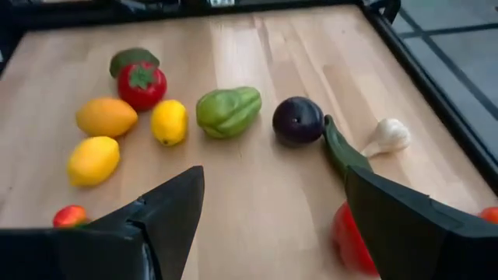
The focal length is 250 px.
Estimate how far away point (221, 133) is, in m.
0.338
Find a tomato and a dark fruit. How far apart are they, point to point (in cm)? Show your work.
Tomato: at (141, 78), depth ~ 35.7 cm
Dark fruit: at (298, 115), depth ~ 32.5 cm
Offset across the image ~ 22.5 cm
Depth offset = 35.7 - 32.5 = 3.2 cm
Total distance = sqrt(offset across the image**2 + depth offset**2) = sqrt(22.5**2 + 3.2**2) = 22.7 cm
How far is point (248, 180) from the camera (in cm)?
33.2
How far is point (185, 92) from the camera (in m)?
0.421
